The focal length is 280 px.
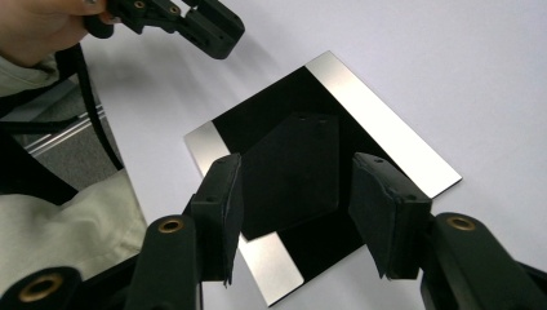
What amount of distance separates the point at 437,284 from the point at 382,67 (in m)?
0.221

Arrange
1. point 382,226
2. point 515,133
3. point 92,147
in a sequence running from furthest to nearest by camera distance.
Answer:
point 92,147, point 515,133, point 382,226

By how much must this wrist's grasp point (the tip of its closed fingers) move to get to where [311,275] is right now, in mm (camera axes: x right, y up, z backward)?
(17, -74, -74)

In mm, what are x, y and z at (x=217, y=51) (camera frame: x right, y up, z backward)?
(-42, 78, -212)

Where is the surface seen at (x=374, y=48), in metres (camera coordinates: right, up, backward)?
(0.094, 0.098, -0.258)

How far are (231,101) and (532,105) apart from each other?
239 millimetres

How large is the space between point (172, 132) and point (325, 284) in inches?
7.21

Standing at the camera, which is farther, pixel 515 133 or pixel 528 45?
pixel 528 45

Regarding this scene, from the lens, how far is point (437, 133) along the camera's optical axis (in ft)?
0.698

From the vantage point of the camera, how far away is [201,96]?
0.272 m

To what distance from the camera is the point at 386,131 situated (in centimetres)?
22.0

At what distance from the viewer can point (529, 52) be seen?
0.227m

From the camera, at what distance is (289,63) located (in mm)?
269

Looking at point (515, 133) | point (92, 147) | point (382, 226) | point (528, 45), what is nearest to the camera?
point (382, 226)

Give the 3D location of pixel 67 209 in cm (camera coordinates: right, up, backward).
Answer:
(-23.1, -6.2, -31.3)

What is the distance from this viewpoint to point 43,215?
28.6 centimetres

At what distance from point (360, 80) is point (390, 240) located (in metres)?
0.197

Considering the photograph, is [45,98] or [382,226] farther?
[45,98]

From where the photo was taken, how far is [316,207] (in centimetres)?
20.5

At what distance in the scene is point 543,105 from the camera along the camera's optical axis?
0.679 feet

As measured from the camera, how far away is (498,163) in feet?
0.640

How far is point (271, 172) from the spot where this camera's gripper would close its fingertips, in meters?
0.111

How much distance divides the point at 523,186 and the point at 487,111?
6.1 centimetres

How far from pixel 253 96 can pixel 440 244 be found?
216mm

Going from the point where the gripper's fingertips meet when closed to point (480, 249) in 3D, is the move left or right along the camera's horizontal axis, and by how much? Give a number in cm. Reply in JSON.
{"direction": "right", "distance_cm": 3.4}

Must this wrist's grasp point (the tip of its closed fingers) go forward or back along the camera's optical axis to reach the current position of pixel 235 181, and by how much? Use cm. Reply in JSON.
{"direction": "back", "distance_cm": 2.7}
